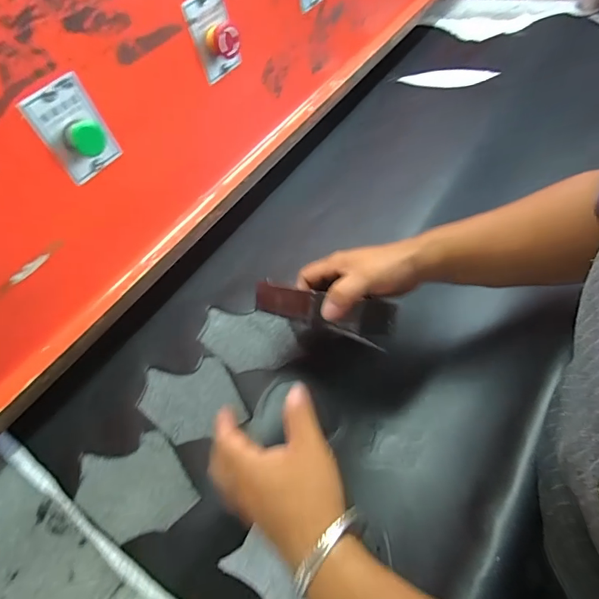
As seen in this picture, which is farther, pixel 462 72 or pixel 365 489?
pixel 462 72

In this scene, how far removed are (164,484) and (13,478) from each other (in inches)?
6.96

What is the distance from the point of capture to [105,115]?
0.426m

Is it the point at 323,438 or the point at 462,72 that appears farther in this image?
the point at 462,72

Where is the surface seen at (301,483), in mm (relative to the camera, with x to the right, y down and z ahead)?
(1, 127, 277)

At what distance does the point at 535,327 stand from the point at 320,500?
12.61 inches

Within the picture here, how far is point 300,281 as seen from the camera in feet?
1.398

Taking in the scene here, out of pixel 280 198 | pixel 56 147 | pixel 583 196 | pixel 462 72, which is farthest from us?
pixel 462 72

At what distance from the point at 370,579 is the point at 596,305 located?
0.214 m

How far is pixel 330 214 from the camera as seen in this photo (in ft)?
2.110

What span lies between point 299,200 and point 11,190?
392 mm

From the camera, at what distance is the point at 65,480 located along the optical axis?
43.9 centimetres

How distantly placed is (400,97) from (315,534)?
767mm

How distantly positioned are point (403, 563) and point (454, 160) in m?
0.571

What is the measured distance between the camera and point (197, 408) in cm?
46.2

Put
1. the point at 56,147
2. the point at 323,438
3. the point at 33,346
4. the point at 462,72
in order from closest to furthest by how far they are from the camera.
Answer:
the point at 323,438 < the point at 56,147 < the point at 33,346 < the point at 462,72

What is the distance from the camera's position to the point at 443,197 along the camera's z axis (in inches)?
24.58

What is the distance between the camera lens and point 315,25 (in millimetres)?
632

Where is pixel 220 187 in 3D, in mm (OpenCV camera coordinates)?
(-113, -160, 576)

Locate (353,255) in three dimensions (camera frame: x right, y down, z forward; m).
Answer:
(0.054, -0.044, 0.400)

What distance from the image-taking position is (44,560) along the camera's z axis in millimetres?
394

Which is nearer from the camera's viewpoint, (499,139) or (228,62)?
(228,62)

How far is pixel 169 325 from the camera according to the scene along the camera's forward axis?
0.539m
